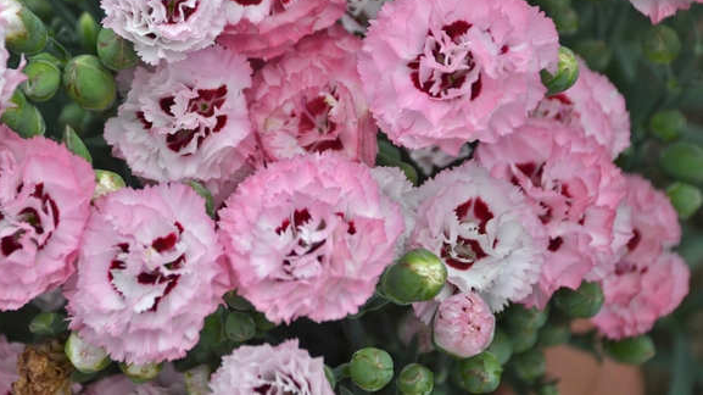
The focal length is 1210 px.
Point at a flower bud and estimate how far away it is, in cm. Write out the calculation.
Location: (414, 277)
Opposite edges: (385, 290), (444, 265)
Size in the image = √((444 − 385)² + (290 − 265)²) = 64 px
Real size ≈ 1.4 cm
Depth = focal length × real size ÷ size in the image = 1210 × 1.4 ÷ 64 = 26.5 cm
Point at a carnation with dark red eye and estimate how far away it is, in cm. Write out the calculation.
Location: (457, 60)
Opposite edges: (372, 106), (545, 16)
Size in the image = √((545 − 372)² + (106 − 16)²) = 195 px
Real size ≈ 4.5 cm
Depth = focal length × real size ÷ size in the image = 1210 × 4.5 ÷ 195 = 27.9 cm
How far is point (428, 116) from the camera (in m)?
0.277
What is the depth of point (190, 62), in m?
0.289
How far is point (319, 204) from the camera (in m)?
0.262
